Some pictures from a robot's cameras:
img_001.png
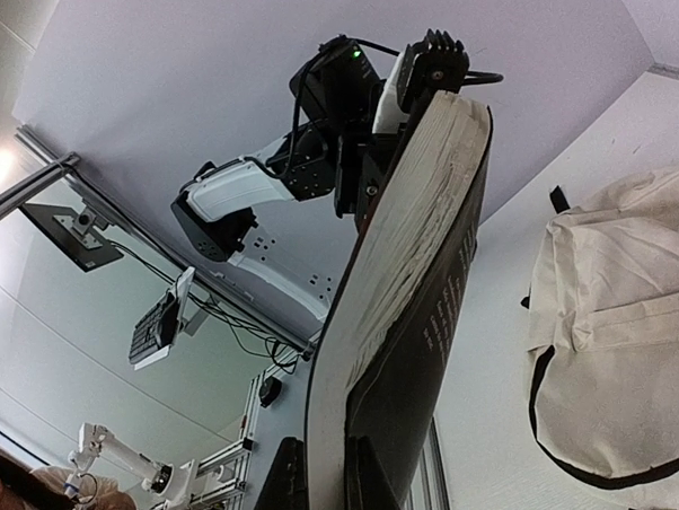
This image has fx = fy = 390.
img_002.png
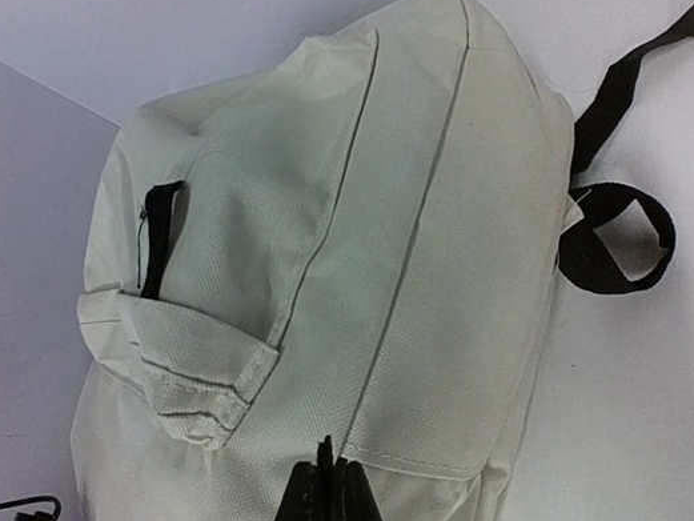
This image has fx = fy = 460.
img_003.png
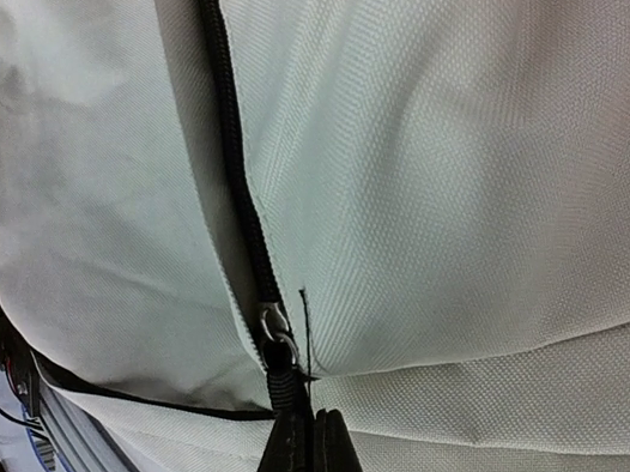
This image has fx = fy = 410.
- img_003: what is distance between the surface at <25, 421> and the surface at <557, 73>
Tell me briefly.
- 55.1cm or so.
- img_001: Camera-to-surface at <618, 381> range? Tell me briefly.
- 31.9cm.
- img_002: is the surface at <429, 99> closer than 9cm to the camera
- no
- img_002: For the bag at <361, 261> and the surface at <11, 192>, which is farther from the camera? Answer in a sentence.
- That would be the surface at <11, 192>.
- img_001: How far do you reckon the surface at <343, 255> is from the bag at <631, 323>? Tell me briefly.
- Close to 57.1cm.
